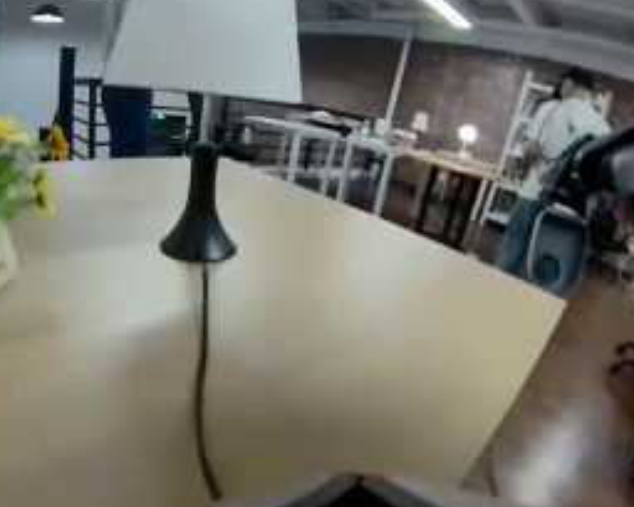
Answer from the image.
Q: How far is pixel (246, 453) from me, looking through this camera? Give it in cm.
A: 20.3 cm
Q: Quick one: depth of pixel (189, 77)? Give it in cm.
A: 31.2 cm
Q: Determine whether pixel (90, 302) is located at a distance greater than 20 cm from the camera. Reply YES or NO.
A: YES
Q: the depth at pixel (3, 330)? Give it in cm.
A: 25.4 cm
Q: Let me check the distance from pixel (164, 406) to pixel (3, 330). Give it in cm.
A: 16.6 cm
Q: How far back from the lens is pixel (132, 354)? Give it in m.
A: 0.266 m
